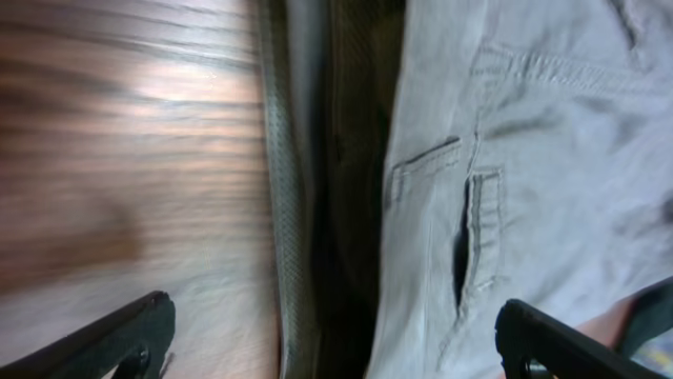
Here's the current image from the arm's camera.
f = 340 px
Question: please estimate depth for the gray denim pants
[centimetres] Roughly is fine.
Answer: 21 cm

